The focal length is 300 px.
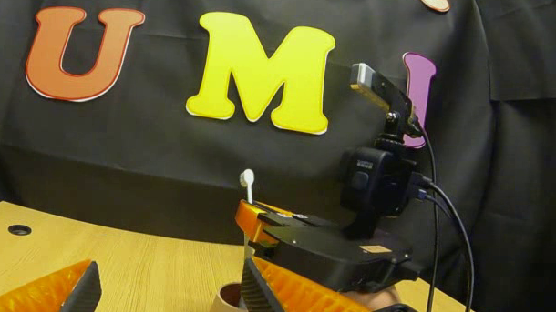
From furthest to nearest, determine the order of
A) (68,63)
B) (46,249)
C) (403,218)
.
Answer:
(403,218), (68,63), (46,249)

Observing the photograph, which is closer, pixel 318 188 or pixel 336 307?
pixel 336 307

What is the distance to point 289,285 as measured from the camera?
12.4cm

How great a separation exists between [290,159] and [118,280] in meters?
0.469

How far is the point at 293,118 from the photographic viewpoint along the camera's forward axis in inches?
27.15

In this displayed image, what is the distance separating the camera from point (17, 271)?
10.91 inches

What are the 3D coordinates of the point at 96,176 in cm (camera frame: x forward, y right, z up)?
(55.5, -39.9, -5.8)

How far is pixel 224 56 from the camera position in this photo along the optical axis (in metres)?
0.640

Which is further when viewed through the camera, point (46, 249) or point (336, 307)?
point (46, 249)

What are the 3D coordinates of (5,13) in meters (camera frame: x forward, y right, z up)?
(0.421, -0.672, 0.451)

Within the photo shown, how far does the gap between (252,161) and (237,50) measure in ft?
0.983

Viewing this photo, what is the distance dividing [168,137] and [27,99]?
0.372 meters

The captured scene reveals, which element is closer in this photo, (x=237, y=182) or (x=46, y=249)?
(x=46, y=249)

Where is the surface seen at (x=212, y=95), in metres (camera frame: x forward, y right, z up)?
(0.633, -0.142, 0.154)

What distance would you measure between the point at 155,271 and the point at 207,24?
0.634m

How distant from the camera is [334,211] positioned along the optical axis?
0.756 metres

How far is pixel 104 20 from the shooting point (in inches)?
21.80

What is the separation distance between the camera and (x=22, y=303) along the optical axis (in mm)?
64

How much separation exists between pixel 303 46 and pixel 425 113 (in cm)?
41.2

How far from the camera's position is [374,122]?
0.748 metres

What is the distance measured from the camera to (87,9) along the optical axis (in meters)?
0.538

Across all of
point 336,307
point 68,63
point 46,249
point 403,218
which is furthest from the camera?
point 403,218

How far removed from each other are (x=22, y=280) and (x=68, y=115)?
43.7 centimetres
